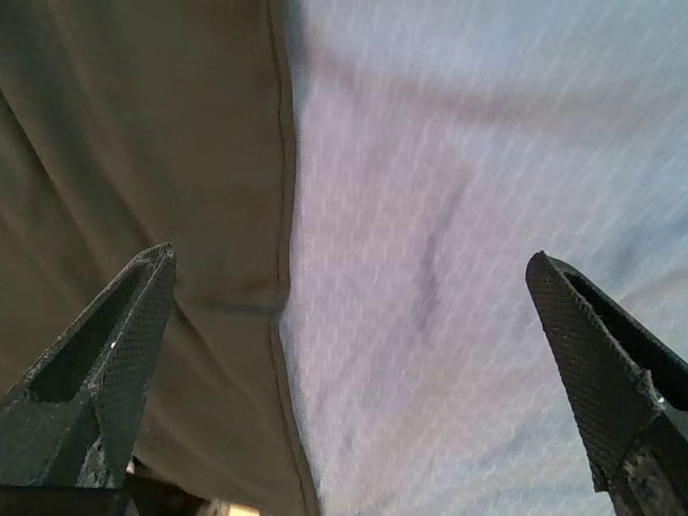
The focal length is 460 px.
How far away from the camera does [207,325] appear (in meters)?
0.171

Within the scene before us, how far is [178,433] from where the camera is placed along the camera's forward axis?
0.206 m

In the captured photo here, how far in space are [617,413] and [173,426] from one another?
18.3cm

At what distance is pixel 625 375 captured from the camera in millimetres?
78

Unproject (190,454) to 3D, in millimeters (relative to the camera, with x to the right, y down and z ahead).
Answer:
(-73, 93, 212)

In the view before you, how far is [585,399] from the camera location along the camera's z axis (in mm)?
89

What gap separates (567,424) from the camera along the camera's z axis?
14.8 cm

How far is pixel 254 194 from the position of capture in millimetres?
147

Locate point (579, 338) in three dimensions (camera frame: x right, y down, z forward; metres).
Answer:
(0.045, 0.016, 0.091)

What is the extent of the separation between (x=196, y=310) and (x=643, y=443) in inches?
5.53

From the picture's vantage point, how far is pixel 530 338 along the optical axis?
14.0 centimetres

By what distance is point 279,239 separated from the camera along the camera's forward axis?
15.1cm

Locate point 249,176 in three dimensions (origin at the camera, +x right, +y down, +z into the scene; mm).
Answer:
(-30, -26, 145)

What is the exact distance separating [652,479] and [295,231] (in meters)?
0.109

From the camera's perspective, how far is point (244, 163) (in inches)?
5.66

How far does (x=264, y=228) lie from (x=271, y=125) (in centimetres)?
3.4
